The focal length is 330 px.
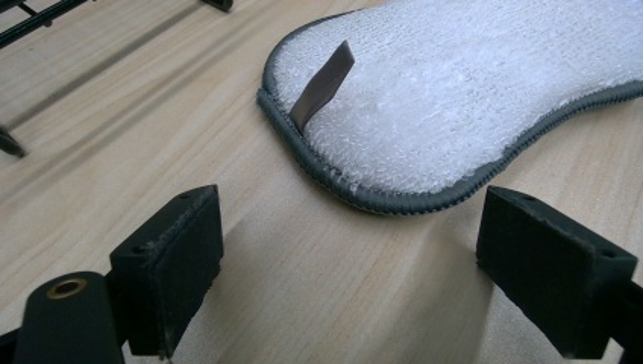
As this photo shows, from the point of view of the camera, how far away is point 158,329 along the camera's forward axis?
0.061 metres

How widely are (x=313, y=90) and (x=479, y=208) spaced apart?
6.9 centimetres

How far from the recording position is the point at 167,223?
0.068m

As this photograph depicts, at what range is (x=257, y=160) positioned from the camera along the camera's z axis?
0.120m

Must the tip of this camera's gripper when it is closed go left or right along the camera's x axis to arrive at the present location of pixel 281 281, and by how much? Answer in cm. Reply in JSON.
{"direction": "left", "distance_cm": 2.2}

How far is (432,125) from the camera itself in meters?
0.114

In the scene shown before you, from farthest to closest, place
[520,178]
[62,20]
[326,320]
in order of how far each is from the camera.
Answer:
[62,20]
[520,178]
[326,320]

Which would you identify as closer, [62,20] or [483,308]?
[483,308]

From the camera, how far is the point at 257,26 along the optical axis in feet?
0.509

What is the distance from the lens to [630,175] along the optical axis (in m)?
0.118

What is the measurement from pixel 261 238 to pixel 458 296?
2.48 inches

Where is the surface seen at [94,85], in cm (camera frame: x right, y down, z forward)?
(-9.5, -4.0, 13.6)

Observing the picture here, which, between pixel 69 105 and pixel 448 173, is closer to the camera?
pixel 448 173

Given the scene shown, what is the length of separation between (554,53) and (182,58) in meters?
0.154

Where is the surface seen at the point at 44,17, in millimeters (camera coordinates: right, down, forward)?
(-87, -52, 103)

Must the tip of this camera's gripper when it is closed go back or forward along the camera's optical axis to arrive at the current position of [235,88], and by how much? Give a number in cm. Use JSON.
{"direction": "forward", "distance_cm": 2.3}

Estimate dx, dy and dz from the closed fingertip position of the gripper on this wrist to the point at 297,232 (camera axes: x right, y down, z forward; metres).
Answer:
(-0.017, 0.009, -0.007)

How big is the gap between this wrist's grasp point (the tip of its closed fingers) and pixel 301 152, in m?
0.024

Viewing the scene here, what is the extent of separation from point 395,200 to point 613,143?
3.69 inches

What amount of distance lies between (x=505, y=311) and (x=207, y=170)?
0.349 ft

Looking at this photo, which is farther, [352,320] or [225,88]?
[225,88]

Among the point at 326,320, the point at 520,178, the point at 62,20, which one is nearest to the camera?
the point at 326,320

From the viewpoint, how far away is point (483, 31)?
13.6cm

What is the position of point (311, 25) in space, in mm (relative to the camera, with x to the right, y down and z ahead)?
(-4, -69, 144)

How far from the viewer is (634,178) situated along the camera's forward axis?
118 millimetres

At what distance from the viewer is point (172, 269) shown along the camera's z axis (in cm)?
6.4

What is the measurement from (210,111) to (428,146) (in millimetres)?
84
